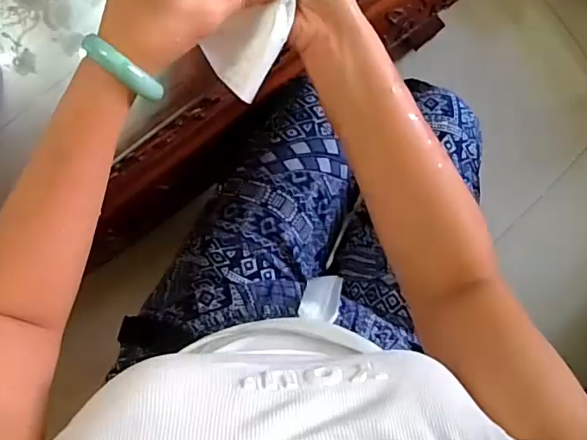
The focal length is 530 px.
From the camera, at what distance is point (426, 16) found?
2.333ft

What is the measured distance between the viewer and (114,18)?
0.32 meters

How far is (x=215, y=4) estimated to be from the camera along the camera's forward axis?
1.082 ft

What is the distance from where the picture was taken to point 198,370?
29.7cm

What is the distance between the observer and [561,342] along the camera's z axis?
1.38 m

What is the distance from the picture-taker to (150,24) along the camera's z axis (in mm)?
318

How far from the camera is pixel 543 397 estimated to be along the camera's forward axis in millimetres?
264

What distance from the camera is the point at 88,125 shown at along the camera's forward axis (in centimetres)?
32.0
